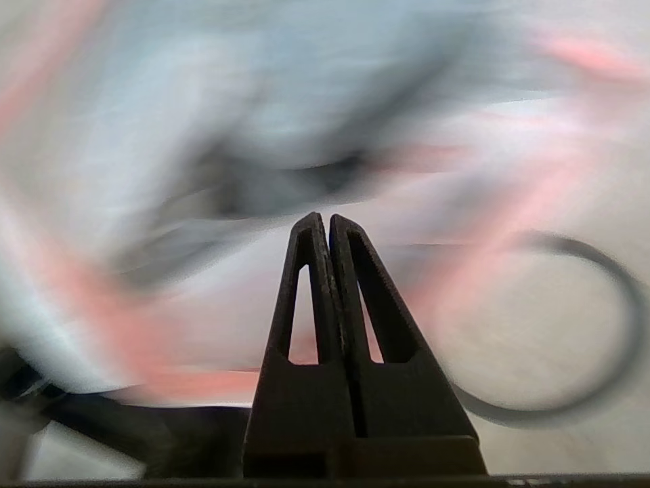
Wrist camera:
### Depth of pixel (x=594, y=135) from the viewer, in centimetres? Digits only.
48.5

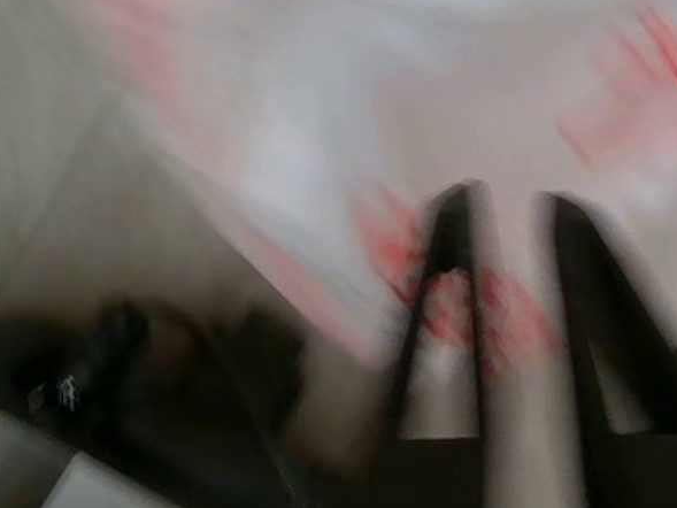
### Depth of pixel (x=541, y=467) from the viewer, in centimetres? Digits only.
60.4

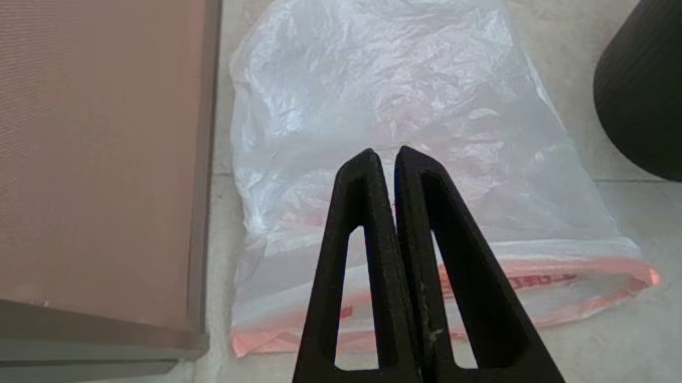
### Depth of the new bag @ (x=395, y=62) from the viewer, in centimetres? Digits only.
72.7

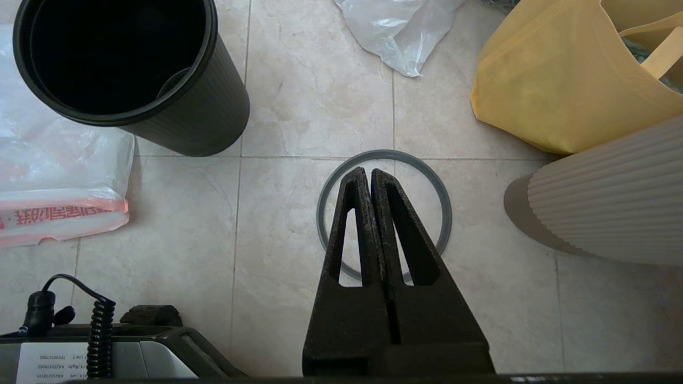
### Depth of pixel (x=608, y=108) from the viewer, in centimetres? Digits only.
45.2

